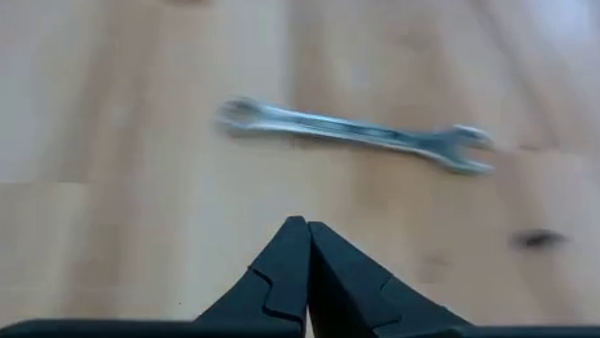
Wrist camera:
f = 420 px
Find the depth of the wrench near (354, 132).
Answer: Around 19.8 centimeters.
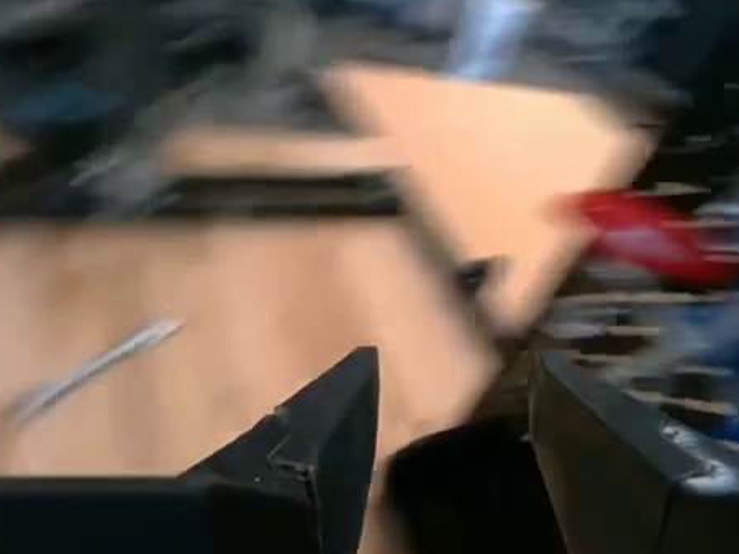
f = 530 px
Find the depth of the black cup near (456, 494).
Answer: Around 37.1 centimeters.
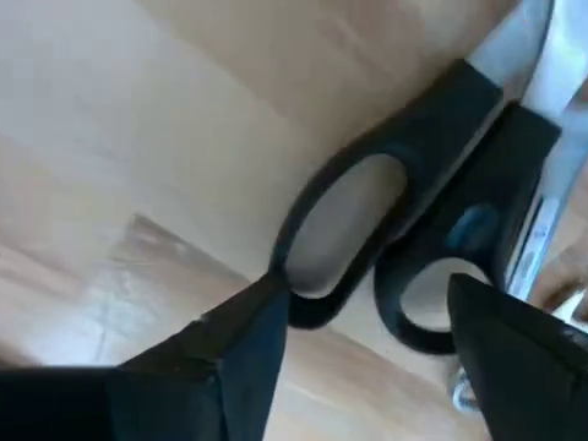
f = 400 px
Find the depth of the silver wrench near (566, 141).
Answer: Around 9.4 centimeters.
